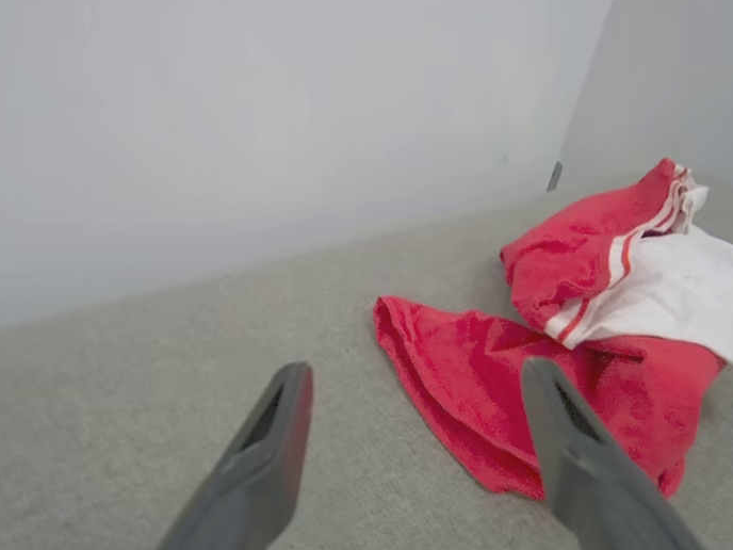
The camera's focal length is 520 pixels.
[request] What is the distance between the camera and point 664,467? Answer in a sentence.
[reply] It's 21.4 cm away.
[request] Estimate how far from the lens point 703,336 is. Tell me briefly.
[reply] 23.9 cm, roughly.
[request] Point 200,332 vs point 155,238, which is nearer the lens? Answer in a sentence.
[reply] I'd say point 200,332.
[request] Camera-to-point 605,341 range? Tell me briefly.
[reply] Maybe 24.2 cm.
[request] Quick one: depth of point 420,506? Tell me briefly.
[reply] Around 21.5 cm.
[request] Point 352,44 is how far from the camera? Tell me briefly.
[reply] Roughly 45.1 cm from the viewpoint.
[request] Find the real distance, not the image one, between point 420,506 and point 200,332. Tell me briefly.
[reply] Looks like 14.7 cm.
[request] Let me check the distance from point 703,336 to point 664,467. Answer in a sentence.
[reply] I get 6.9 cm.
